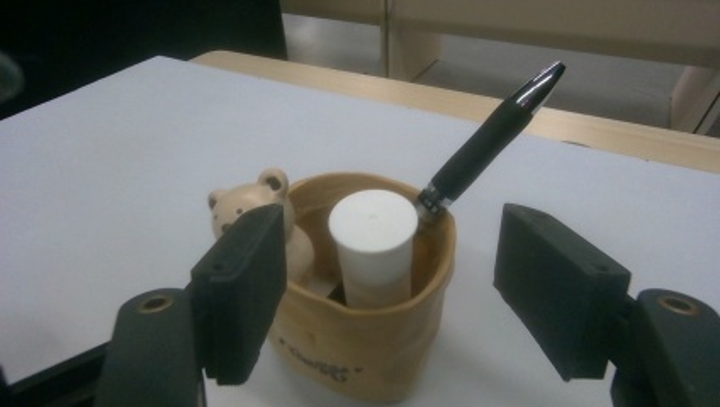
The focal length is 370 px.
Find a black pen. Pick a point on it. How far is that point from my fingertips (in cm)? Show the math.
Where the fingertips would meet: pixel (388, 232), depth ≈ 11.2 cm
Black pen: pixel (488, 141), depth ≈ 12.6 cm
Forward = object depth − fingertip depth = 12.6 − 11.2 = 1.4 cm
Right of the fingertips ≈ 3.5 cm
Down from the fingertips ≈ -3.0 cm
Straight-line distance = √(forward² + right² + down²) = √(1.4² + 3.5² + (-3.0)²) = 4.8 cm
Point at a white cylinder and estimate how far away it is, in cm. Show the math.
Position in the image: (374, 243)
Edges: (339, 257), (413, 239)
Size in pixels = √((413 − 339)² + (257 − 239)²) = 76 px
Physical size ≈ 2.3 cm
Distance = focal length × physical size ÷ size in pixels = 370 × 2.3 ÷ 76 = 11.2 cm
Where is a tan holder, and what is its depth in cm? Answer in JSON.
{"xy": [365, 338], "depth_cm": 12.2}
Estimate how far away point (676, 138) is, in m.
0.346
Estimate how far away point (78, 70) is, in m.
0.806
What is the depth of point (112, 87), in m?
0.450
